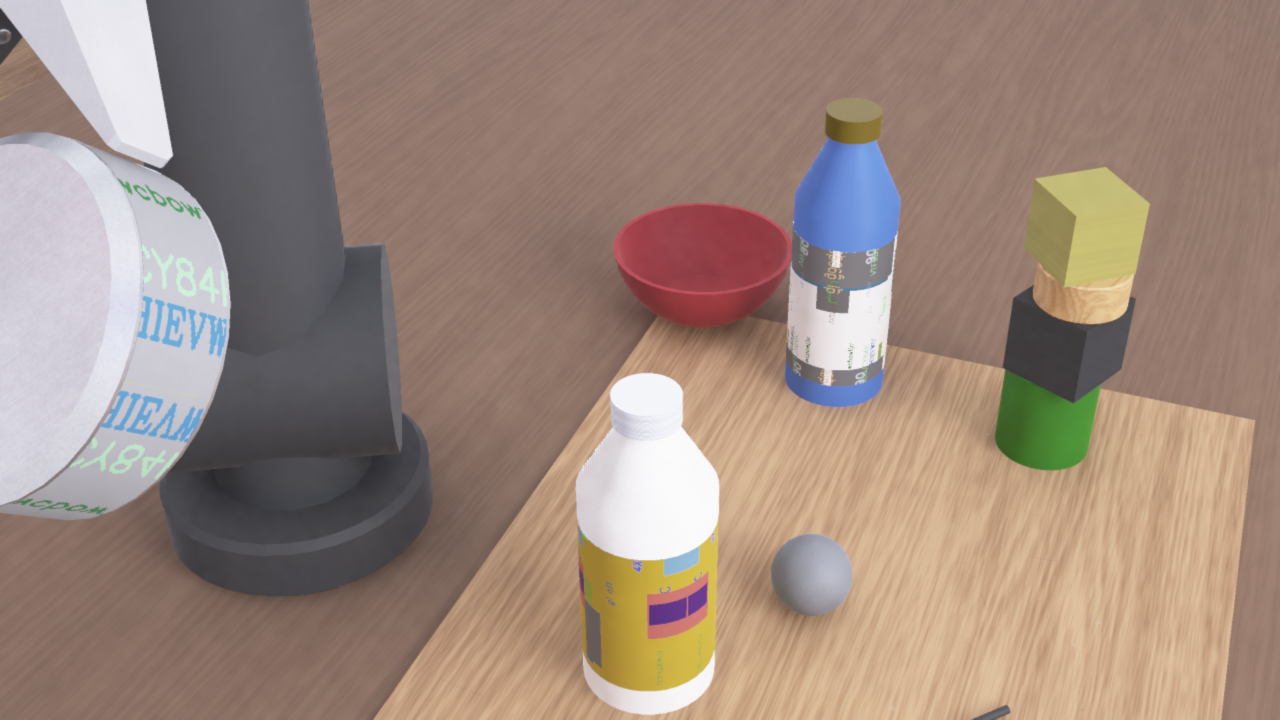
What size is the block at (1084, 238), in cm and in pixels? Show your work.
True size ~ 6.2 cm
Edge pixels: (1077, 284), (1095, 169)
Size in the image = sqrt((1095 - 1077)**2 + (284 - 169)**2) = 116 px
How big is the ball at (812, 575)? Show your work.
True size ~ 3.9 cm
Edge pixels: (782, 545), (840, 603)
Size in the image = sqrt((840 - 782)**2 + (603 - 545)**2) = 82 px
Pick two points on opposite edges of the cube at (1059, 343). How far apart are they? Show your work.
True size ~ 6.3 cm
Edge pixels: (1007, 335), (1124, 353)
Size in the image = sqrt((1124 - 1007)**2 + (353 - 335)**2) = 118 px
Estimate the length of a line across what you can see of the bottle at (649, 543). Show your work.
True size ~ 6.0 cm
Edge pixels: (578, 543), (717, 543)
Size in the image = 717 - 578 = 139 px
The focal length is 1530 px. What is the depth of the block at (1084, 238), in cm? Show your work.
Depth = focal length * true size / size in the image = 1530 * 6.2 / 116 = 81.8 cm
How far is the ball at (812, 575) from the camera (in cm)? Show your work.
Depth = focal length * true size / size in the image = 1530 * 3.9 / 82 = 72.8 cm
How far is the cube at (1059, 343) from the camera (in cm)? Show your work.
Depth = focal length * true size / size in the image = 1530 * 6.3 / 118 = 81.7 cm
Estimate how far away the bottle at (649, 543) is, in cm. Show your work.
Depth = focal length * true size / size in the image = 1530 * 6.0 / 139 = 66.0 cm
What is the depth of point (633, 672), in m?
0.687
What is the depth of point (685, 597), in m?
0.666
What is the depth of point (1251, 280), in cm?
100.8
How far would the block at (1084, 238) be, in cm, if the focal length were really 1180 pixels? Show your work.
Depth = focal length * true size / size in the image = 1180 * 6.2 / 116 = 63.1 cm
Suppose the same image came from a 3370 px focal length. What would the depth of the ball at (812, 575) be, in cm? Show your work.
Depth = focal length * true size / size in the image = 3370 * 3.9 / 82 = 160.3 cm
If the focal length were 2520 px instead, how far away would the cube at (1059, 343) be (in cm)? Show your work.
Depth = focal length * true size / size in the image = 2520 * 6.3 / 118 = 134.5 cm
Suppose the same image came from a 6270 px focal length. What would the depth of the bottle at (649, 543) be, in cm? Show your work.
Depth = focal length * true size / size in the image = 6270 * 6.0 / 139 = 270.6 cm
